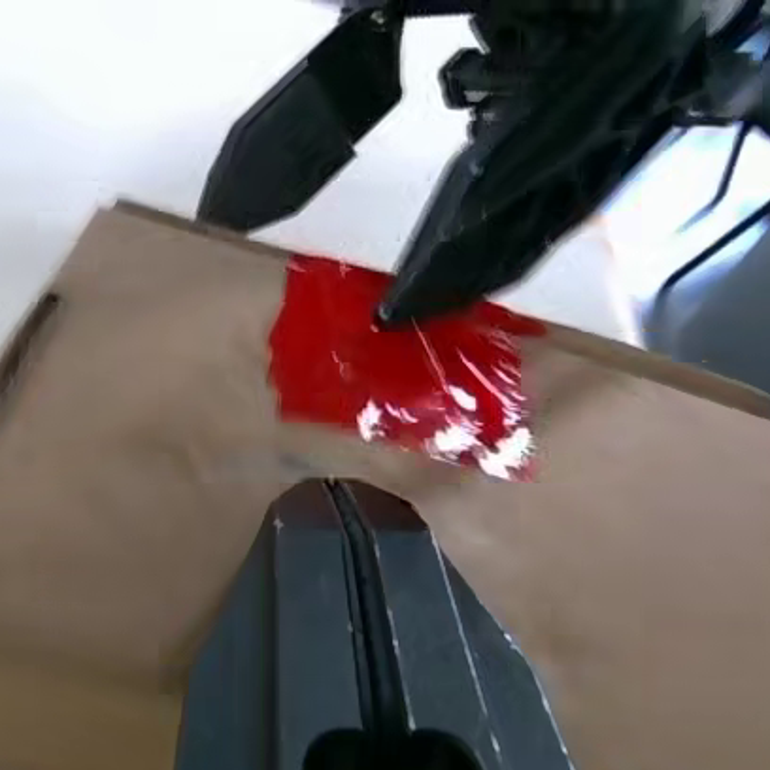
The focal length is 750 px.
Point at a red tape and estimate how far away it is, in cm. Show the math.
Location: (433, 387)
Edges: (273, 330), (524, 397)
Apparent size = √((524 - 273)² + (397 - 330)²) = 260 px
Actual size ≈ 4.6 cm
Depth = focal length × actual size / apparent size = 750 × 4.6 / 260 = 13.3 cm
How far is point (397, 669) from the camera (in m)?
0.061
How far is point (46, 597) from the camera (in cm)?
9.0
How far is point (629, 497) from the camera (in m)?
0.120
